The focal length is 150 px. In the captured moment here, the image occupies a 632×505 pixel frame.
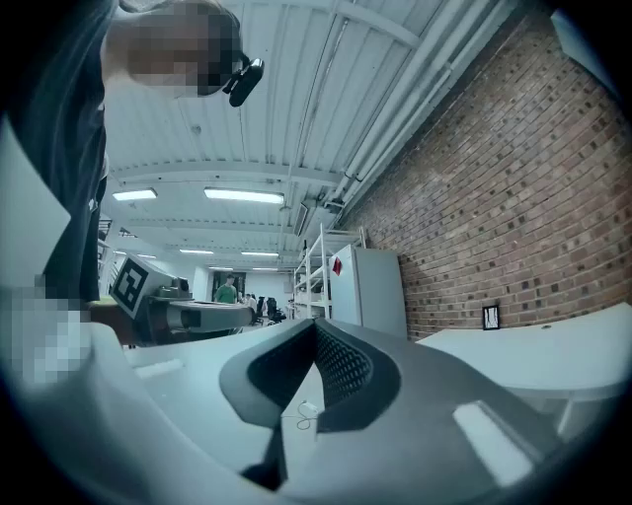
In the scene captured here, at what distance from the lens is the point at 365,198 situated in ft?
6.957

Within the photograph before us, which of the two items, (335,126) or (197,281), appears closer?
(335,126)

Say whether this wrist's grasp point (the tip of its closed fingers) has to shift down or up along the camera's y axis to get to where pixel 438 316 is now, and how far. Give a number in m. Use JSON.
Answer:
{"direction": "down", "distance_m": 0.504}

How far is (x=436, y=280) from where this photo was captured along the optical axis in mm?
1007

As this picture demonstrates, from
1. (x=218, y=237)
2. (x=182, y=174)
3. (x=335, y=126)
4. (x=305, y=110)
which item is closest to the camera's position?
(x=305, y=110)

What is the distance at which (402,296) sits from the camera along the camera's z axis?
127.0cm

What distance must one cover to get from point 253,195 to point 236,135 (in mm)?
860

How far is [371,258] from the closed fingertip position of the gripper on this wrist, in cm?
131.1

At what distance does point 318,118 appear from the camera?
1.401 metres

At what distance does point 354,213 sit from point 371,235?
67.4 centimetres

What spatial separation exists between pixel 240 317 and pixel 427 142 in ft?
5.938

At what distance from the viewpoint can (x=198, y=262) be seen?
448.1 centimetres

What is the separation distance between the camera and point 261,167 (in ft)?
6.383

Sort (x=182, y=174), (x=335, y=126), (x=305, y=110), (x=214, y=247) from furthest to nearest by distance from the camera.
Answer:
(x=214, y=247)
(x=182, y=174)
(x=335, y=126)
(x=305, y=110)

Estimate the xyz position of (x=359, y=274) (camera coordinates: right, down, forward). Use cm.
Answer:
(38.7, 22.9, 121.7)

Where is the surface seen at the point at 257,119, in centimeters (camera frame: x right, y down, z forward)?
(-67.1, -151.3, 137.7)

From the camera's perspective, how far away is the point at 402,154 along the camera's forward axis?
1.368m

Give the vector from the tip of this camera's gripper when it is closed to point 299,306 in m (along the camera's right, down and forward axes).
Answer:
(-0.325, 1.294, 3.167)

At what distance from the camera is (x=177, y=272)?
13.641 feet

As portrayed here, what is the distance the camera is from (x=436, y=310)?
0.968m

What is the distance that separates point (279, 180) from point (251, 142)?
31.15 inches

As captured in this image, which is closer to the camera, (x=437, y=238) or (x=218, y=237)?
(x=437, y=238)

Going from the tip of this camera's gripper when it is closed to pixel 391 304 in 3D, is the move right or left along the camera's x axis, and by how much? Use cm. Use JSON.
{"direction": "right", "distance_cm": 70.5}

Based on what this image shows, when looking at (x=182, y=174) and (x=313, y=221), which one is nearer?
(x=182, y=174)

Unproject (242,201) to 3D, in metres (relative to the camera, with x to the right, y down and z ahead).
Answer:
(-1.479, -0.950, 2.832)

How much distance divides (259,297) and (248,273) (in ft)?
2.998

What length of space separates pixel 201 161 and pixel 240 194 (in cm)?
85.8
